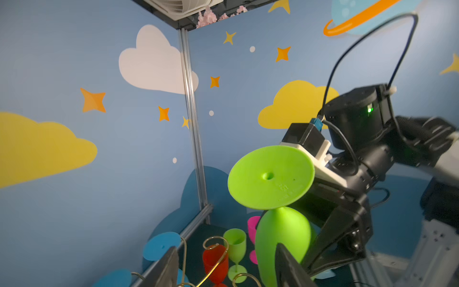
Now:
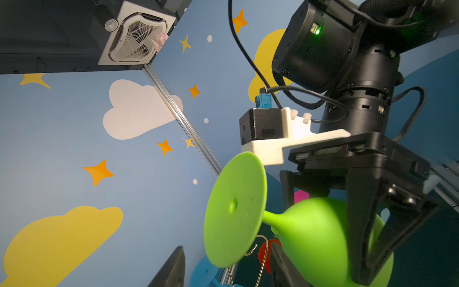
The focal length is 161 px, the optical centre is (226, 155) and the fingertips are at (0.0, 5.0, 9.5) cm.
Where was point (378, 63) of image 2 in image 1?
[381, 158]
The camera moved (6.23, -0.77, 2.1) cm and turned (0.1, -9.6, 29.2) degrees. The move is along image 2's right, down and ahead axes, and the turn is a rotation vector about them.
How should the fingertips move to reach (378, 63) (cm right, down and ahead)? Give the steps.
Same point in image 1: (381, 158)
Lens distortion: small
Without the rotation = (381, 158) rotated by (-0.1, 9.6, -29.2) degrees = (419, 60)
Disparity in x = 419 - 378 = 41 px
Pixels from centre = 419 - 226 = 193 px
Depth = (focal length × move right - pixels from centre × move ahead) / disparity = (161 × 6.23 - 193 × 2.1) / 41 = (1003.03 - 405.3) / 41 = 597.73 / 41 = 14.6 cm
Right of the camera ≈ 13.8 cm
Down from the camera ≈ -7.9 cm
Offset = (right, down, depth) - fingertips = (13.8, -7.9, 14.6) - (0.0, 5.0, 9.5) = (13.8, -12.9, 5.1) cm
Is that point where the fingertips would close? no
